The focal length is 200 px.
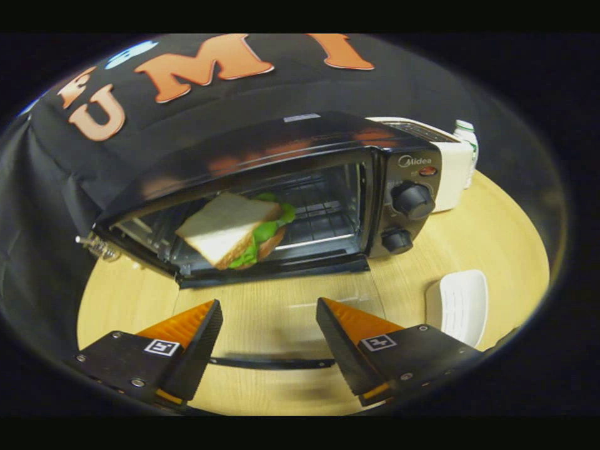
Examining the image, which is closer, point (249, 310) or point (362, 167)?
point (362, 167)

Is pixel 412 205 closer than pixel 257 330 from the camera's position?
Yes

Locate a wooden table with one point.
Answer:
(486, 237)

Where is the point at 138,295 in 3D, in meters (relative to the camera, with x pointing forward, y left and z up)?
(0.310, 0.337, -0.172)

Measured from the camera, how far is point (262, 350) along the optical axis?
21.9cm

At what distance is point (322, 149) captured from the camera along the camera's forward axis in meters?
0.142

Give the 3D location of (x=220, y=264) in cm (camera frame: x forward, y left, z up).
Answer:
(22.4, 9.3, -5.4)

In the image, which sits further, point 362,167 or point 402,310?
point 402,310

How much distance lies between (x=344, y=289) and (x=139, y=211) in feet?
0.868

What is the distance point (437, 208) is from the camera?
28.4 centimetres

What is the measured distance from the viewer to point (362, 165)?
14.9 cm

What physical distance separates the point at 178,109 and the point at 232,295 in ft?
1.738

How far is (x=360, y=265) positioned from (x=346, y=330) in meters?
0.158

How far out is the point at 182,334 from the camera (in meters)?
0.082

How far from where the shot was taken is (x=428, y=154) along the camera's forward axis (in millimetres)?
124

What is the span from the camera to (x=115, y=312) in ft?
0.949

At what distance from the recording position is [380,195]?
157 millimetres
